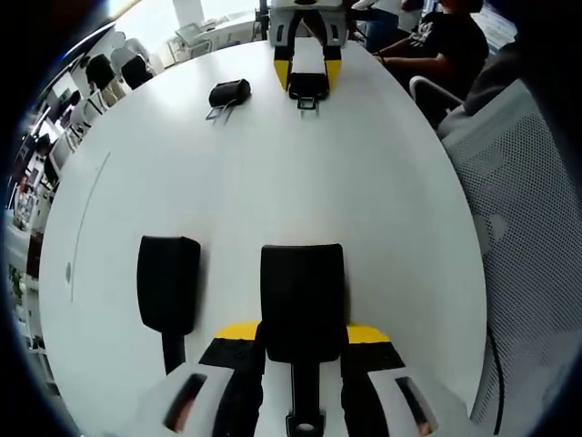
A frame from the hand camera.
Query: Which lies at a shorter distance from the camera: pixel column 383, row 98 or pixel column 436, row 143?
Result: pixel column 436, row 143
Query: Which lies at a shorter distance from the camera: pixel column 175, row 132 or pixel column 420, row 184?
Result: pixel column 420, row 184
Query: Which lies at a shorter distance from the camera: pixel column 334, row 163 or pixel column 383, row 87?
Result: pixel column 334, row 163
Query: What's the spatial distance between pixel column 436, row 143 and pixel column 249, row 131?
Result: 234 millimeters
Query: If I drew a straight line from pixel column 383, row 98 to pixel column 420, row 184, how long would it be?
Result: 156 millimeters
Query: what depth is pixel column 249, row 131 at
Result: 190 millimeters
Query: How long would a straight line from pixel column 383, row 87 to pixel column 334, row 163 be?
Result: 208 millimeters
